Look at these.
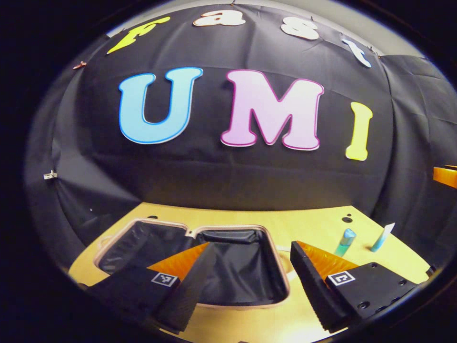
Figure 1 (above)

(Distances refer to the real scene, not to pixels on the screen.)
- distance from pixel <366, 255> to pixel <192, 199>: 738 mm
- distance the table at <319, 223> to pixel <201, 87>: 752 mm
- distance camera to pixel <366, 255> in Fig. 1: 273 mm
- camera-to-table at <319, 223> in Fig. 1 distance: 522 mm
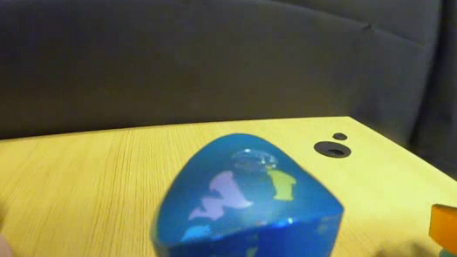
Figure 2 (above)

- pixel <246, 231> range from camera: 53 mm
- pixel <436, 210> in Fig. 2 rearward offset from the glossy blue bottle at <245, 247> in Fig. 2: 105 mm
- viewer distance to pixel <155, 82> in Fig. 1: 425 mm
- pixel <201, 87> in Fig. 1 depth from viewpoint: 442 mm
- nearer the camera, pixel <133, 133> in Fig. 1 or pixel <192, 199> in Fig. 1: pixel <133, 133> in Fig. 1
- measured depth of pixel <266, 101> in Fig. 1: 451 mm
